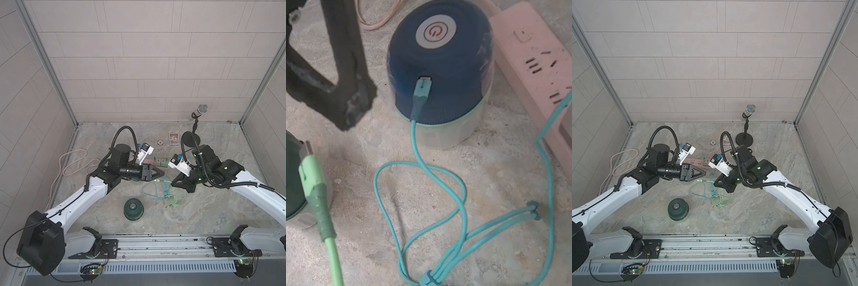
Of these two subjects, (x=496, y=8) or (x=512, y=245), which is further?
(x=496, y=8)

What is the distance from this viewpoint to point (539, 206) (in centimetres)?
29.5

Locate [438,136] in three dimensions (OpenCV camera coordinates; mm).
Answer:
(6, -4, 292)

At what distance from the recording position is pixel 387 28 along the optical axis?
0.415 metres

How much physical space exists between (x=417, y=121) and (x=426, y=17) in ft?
0.253

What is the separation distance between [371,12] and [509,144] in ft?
0.875

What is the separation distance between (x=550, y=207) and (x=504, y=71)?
0.144 metres

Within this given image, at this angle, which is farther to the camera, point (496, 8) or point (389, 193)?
point (496, 8)

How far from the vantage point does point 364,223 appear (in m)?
0.298

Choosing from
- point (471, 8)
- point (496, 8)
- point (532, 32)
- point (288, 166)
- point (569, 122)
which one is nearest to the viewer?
point (288, 166)

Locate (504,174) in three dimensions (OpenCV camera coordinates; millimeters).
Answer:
(70, 33, 311)

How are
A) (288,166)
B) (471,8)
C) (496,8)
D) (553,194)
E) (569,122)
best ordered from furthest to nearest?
(496,8), (553,194), (569,122), (471,8), (288,166)

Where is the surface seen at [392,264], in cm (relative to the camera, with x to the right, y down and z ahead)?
(-3.7, 11.9, 27.8)

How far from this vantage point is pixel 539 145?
32.0 cm

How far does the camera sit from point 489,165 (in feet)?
1.039

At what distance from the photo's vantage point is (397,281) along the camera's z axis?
0.888 feet

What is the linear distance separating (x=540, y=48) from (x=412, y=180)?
0.561ft

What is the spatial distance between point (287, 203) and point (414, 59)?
0.530 feet

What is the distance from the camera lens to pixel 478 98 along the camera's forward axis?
266 millimetres

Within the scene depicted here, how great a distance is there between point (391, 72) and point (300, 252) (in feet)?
0.701

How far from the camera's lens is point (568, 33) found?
37.4 centimetres

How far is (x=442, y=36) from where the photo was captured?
24.1 cm

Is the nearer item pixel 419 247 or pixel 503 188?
pixel 419 247
